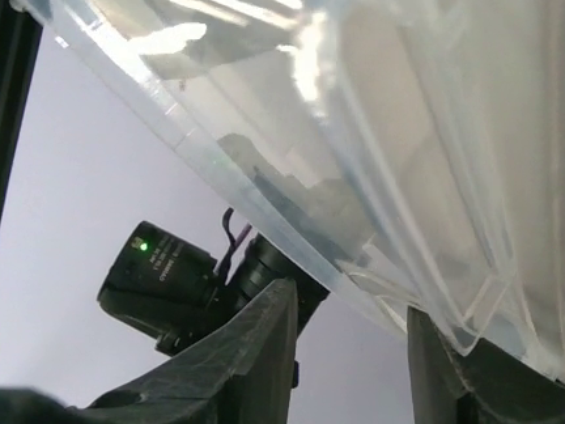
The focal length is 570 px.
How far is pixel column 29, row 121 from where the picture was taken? 1019mm
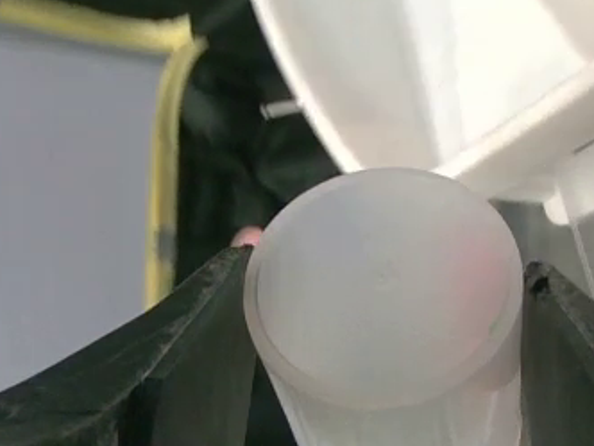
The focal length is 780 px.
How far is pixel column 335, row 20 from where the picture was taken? 301mm
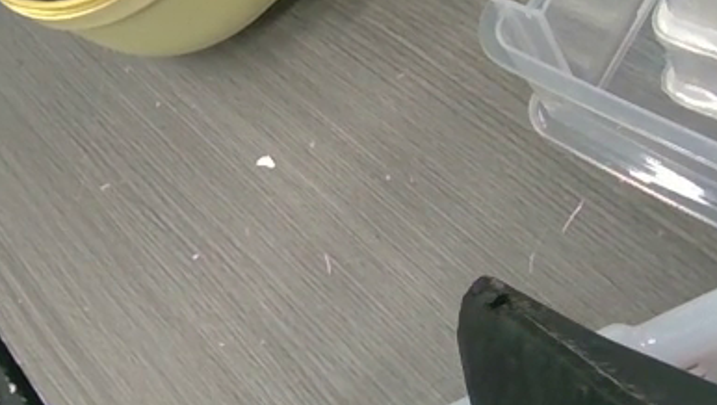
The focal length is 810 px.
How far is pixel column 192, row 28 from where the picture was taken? 375mm
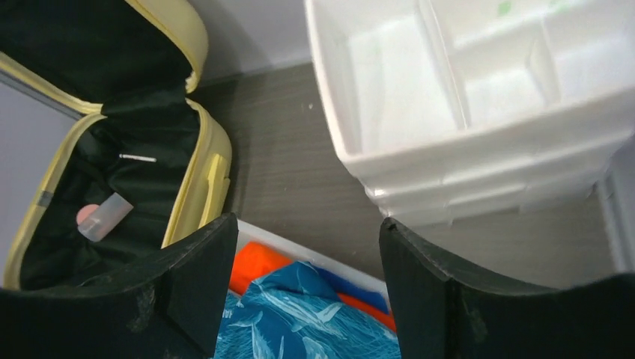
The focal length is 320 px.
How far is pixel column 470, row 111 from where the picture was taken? 263mm
